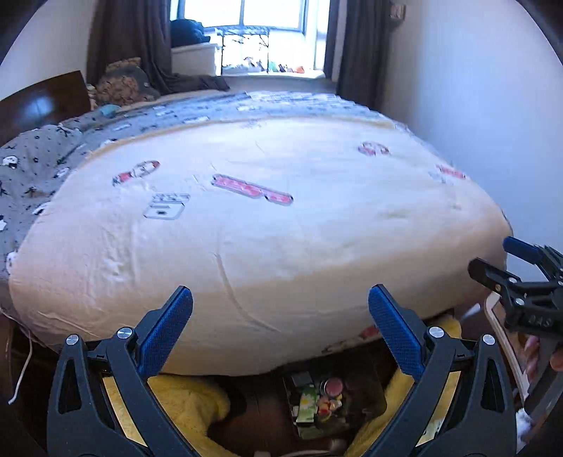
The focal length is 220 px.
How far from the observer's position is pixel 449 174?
18.20 inches

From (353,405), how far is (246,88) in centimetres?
203.3

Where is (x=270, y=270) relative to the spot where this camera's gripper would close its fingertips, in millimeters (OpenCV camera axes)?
(-12, 13, 102)

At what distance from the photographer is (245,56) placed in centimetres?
180.3

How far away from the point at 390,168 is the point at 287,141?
25.8 cm

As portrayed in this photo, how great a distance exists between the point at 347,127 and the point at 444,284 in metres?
0.587

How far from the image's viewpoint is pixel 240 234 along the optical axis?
10.38 inches

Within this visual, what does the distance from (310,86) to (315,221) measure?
179.8cm

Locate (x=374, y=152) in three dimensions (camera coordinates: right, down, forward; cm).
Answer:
(24.4, -19.5, 51.0)

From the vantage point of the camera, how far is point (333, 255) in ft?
0.811

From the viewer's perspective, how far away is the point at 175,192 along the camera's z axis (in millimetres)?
327

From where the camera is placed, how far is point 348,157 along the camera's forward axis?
1.527 ft

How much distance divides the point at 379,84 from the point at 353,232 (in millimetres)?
1977

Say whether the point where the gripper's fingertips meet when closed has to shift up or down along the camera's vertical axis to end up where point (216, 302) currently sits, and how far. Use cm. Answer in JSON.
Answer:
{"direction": "down", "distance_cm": 4.5}

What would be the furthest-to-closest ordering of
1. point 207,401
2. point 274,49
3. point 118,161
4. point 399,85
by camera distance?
point 274,49 > point 399,85 > point 118,161 > point 207,401

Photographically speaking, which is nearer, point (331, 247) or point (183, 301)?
point (183, 301)

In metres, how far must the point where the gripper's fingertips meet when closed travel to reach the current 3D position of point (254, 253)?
0.118

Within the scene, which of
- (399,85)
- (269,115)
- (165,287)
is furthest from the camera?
(399,85)

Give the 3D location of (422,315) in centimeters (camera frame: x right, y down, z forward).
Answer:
(26.9, 17.0, 32.5)

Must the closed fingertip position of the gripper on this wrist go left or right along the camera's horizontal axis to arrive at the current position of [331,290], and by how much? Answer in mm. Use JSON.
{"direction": "right", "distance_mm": 56}

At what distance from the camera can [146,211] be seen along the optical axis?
11.37 inches

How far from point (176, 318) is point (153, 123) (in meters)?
0.878

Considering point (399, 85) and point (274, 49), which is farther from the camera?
point (274, 49)

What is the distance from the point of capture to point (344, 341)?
0.304 meters

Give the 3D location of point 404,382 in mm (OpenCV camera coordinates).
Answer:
(298, 380, 360)

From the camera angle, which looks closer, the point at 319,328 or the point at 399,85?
the point at 319,328

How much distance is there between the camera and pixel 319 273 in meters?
0.234
